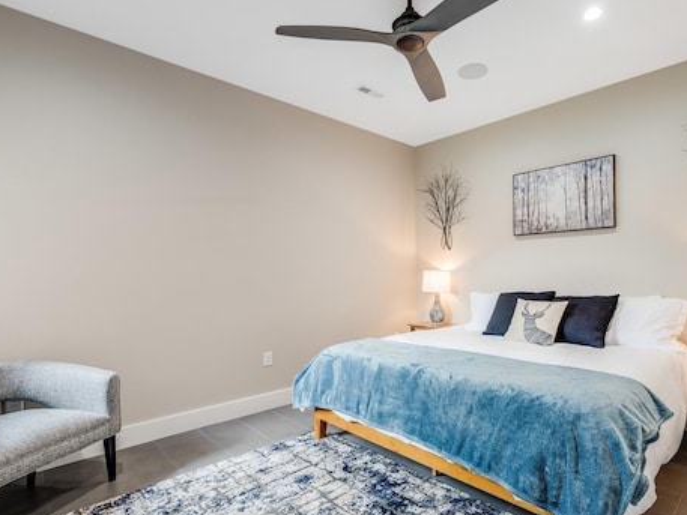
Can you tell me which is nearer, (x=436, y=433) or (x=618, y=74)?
(x=436, y=433)

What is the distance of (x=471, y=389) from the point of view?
2018 millimetres

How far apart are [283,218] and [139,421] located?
1.99 meters

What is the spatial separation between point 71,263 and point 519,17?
3323mm

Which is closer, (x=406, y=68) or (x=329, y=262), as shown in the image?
(x=406, y=68)

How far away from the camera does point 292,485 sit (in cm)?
240

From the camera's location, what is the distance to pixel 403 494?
2213 millimetres

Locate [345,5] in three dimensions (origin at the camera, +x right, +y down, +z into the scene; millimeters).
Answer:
(26, -1521, 2531)

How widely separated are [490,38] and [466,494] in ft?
9.53

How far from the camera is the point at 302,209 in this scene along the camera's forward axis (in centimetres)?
413

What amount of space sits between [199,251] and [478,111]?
296 centimetres

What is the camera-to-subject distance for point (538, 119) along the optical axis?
12.7 feet

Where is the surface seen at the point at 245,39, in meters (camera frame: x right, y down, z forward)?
(-0.66, -1.52, 3.01)

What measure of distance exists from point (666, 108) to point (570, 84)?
0.77 m

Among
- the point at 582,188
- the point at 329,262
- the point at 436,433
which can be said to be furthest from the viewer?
the point at 329,262

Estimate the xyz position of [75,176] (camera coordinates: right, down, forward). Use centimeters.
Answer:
(-176, -54, 300)

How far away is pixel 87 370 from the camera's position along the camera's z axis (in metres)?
2.61

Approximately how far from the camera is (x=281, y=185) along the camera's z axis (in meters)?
3.99

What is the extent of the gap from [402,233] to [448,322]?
122cm

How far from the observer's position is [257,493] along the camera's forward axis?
234 cm

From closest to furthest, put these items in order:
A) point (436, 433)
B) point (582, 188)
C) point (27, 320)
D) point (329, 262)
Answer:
1. point (436, 433)
2. point (27, 320)
3. point (582, 188)
4. point (329, 262)

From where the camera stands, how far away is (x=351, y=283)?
4488 millimetres
